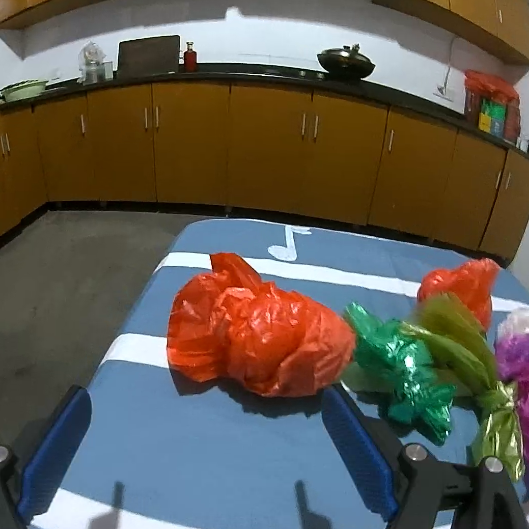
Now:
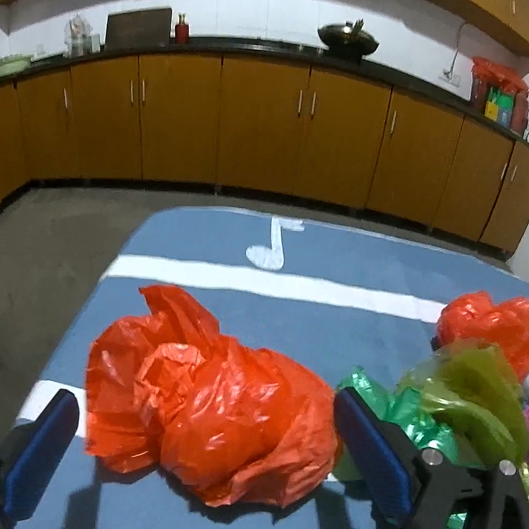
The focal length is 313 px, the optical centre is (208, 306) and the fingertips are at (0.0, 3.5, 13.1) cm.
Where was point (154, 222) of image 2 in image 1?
[191, 229]
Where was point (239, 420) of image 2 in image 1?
[281, 323]
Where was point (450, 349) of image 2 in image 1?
[423, 304]
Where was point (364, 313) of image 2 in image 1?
[360, 289]
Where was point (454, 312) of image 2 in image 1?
[427, 282]
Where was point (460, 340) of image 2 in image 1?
[430, 298]
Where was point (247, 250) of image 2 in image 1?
[268, 248]
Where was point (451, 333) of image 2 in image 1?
[425, 296]
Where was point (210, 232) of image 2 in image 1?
[237, 235]
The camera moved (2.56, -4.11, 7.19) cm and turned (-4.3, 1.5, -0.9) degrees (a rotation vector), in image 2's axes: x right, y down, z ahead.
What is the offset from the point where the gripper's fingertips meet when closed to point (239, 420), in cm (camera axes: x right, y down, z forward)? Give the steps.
In image 1: (281, 323)
Lens distortion: small
Corrected for the turn = (281, 323) rotated by (4.3, -1.5, 0.9) degrees = (272, 301)
Shift in y = 301 − 420 = -119 px
Pixels from centre = 301 − 306 = -5 px
Depth = (focal length × move down − pixels from centre × move ahead) / shift = (313 × (-4.11) − (-5) × 7.19) / (-119) = (-1286.43 − (-35.95)) / (-119) = -1250.48 / (-119) = 10.5 cm
Right of the camera ≈ 1.1 cm
Down from the camera ≈ 4.0 cm
Offset = (right, down, depth) − fingertips = (1.1, 4.0, 10.5) − (0.0, 3.5, 13.1) = (1.1, 0.5, -2.6) cm
Would the fingertips close on that exact spot? maybe
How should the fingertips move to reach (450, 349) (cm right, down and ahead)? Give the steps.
In image 1: (423, 304)
Lens distortion: too large to triangulate
Depth ≈ 14.4 cm
Right of the camera ≈ 14.4 cm
Down from the camera ≈ 2.5 cm
Offset = (right, down, depth) − fingertips = (14.4, 2.5, 14.4) − (0.0, 3.5, 13.1) = (14.4, -1.0, 1.3) cm
Would the fingertips close on that exact spot? no
